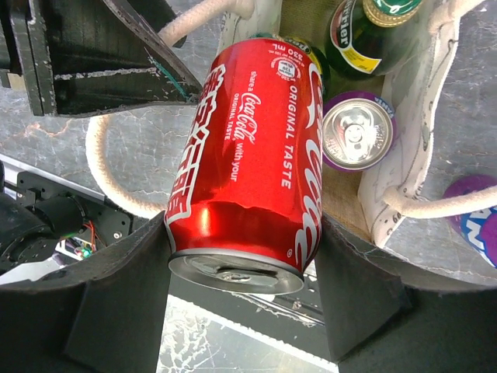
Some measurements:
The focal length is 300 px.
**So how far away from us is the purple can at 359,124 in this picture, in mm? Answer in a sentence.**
From the lens, the purple can at 359,124 is about 228 mm away.

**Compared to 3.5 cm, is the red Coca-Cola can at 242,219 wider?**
Yes

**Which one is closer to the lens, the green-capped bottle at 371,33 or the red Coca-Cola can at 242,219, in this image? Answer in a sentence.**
Between the red Coca-Cola can at 242,219 and the green-capped bottle at 371,33, the nearer to the camera turns out to be the red Coca-Cola can.

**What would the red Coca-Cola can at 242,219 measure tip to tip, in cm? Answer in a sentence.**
The real-world length of the red Coca-Cola can at 242,219 comes to approximately 11.7 cm.

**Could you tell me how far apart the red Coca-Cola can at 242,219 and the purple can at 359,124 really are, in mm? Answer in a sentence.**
The 3D distance between the red Coca-Cola can at 242,219 and the purple can at 359,124 comes to 165 mm.

